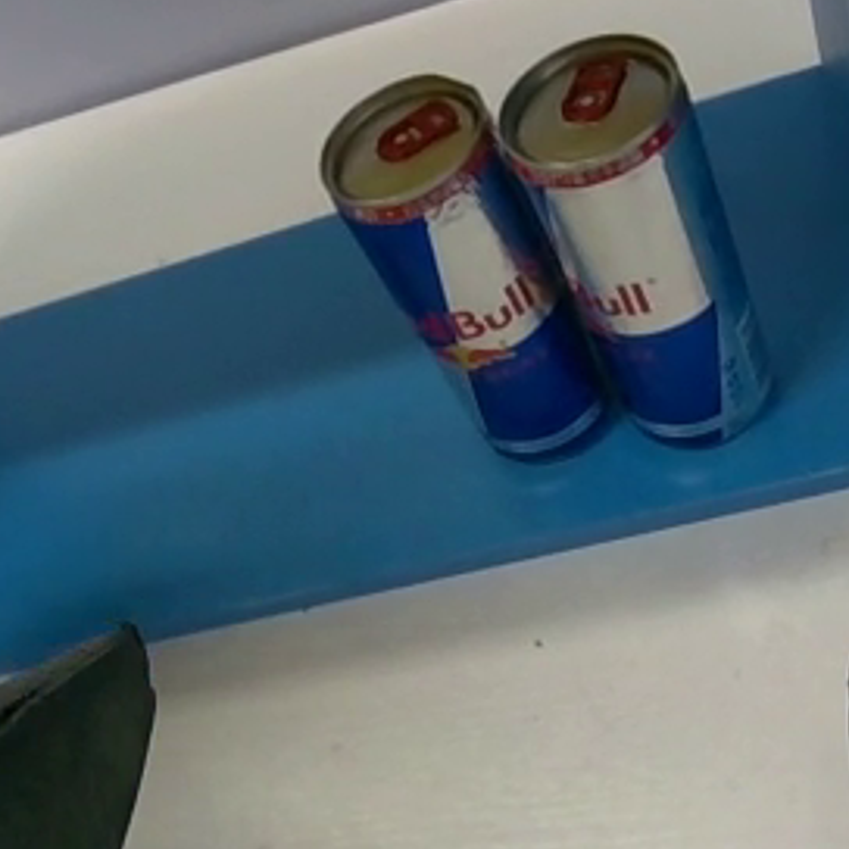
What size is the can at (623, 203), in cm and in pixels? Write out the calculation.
Real size ≈ 13.6 cm
Endpoints: (571, 48), (703, 442)
Size in pixels = √((703 − 571)² + (442 − 48)²) = 416 px
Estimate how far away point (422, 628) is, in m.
0.439
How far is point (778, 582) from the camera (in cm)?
40.2
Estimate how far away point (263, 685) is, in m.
0.450
